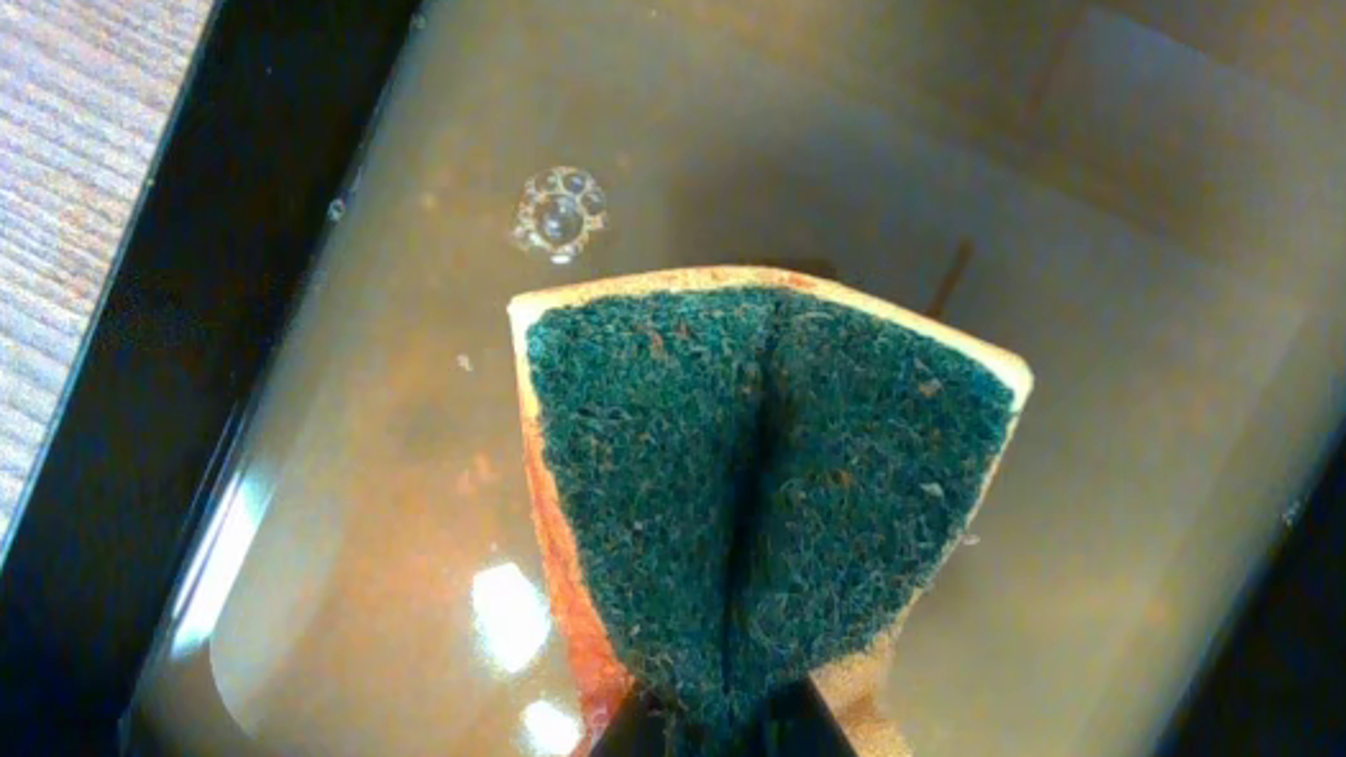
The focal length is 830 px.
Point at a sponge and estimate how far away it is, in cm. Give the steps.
Location: (768, 423)
Opposite edges: (524, 437), (904, 609)
Apparent span = sqrt((904 - 524)^2 + (609 - 437)^2) = 417 px
Physical span: about 4.4 cm
Distance from the camera = focal length * physical span / apparent span = 830 * 4.4 / 417 = 8.8 cm
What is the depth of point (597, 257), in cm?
14.5
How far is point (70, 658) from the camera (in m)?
0.135
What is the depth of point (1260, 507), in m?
0.146
